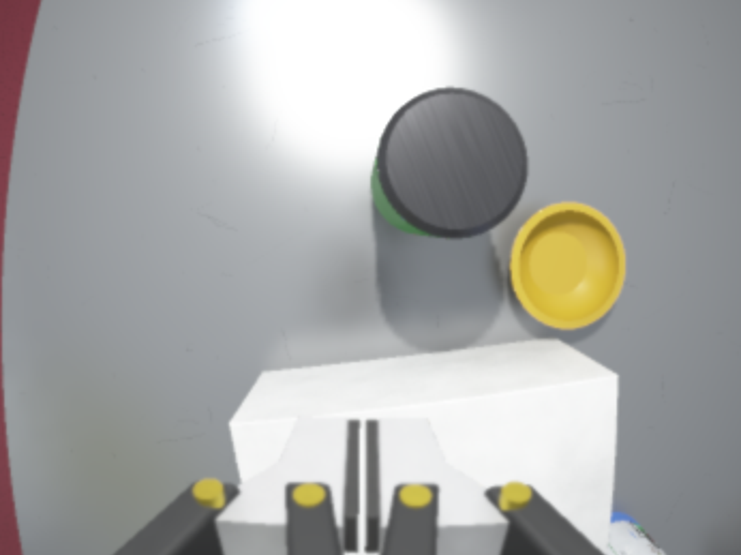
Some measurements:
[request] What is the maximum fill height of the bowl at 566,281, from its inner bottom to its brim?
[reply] 2.1cm.
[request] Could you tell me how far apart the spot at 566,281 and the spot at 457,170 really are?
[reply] 16.5cm.
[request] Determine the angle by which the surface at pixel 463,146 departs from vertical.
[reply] 90°.
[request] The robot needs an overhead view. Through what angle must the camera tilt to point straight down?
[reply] 5°.
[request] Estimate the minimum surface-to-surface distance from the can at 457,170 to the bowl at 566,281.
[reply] 3.2cm.
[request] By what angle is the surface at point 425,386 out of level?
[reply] 90°.
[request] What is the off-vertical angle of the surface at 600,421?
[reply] 90°.
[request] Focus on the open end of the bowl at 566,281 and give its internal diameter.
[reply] 7.0cm.
